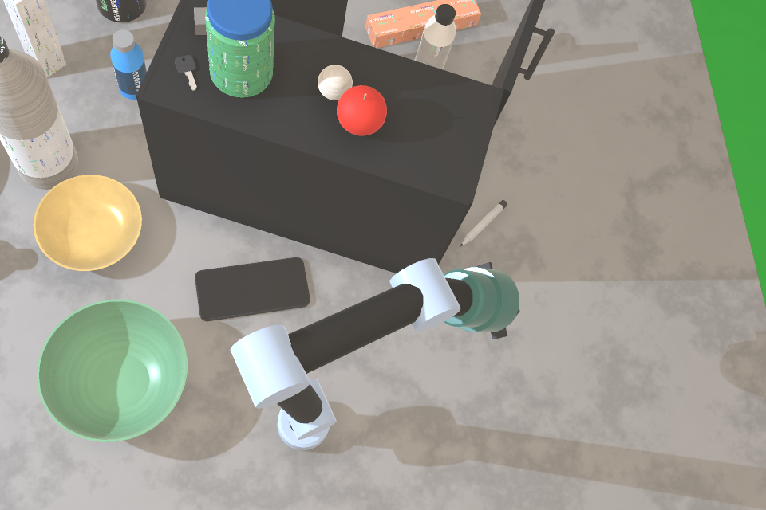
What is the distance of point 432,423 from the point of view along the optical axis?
129.1cm

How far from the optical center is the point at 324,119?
3.646 ft

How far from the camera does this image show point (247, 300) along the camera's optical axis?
1310mm

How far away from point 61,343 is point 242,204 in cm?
31.0

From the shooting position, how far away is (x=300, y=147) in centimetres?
109.3

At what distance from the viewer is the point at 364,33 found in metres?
1.510

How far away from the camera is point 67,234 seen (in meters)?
1.313

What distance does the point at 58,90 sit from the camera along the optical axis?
4.586 feet

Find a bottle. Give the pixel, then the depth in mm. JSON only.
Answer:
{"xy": [437, 37], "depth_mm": 1403}

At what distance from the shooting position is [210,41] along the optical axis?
1.022m

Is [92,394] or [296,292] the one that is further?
[296,292]

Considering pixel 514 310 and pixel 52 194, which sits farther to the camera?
pixel 52 194

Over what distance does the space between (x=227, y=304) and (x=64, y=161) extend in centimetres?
31.2

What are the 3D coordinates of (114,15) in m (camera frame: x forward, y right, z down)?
(1.432, -0.427, -0.381)

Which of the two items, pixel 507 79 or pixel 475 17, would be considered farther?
pixel 475 17

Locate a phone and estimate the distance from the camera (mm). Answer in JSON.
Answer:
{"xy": [251, 288], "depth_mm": 1318}

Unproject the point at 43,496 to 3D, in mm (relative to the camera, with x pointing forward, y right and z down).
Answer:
(1187, -447, 318)

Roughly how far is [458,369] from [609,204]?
15.01 inches

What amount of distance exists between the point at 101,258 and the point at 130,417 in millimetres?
237
